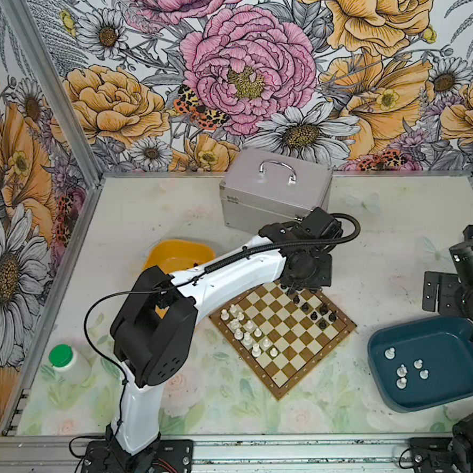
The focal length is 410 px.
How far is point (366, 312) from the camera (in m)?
0.951
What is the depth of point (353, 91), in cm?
107.4
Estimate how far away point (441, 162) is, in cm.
127.3
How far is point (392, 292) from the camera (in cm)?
99.1
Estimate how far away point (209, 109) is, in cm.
111.1
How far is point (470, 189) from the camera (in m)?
1.234
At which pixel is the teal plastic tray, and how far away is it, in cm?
(415, 367), 86.4 cm
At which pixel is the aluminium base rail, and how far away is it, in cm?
(361, 459), 76.8 cm
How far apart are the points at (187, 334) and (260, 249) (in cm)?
17.2
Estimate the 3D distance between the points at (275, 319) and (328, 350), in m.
0.134
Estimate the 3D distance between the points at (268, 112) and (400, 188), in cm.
46.0
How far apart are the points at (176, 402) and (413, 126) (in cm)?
93.6
